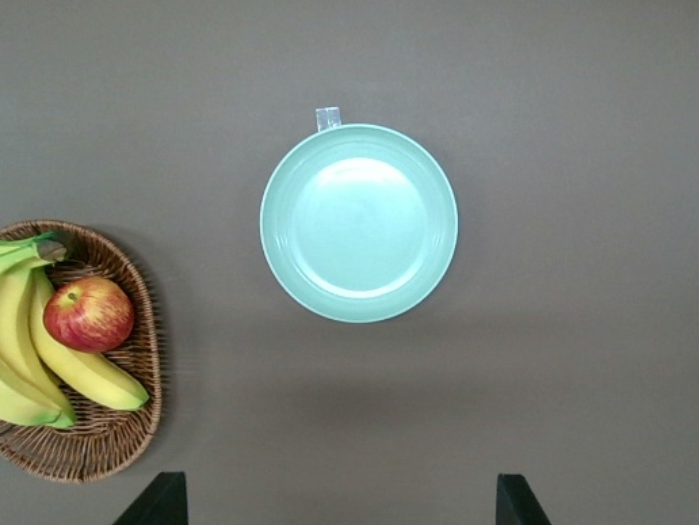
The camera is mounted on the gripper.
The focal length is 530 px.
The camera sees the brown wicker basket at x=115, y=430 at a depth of 0.58m.
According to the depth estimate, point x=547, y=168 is 0.53m from the camera.
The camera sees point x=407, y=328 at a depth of 0.56m.
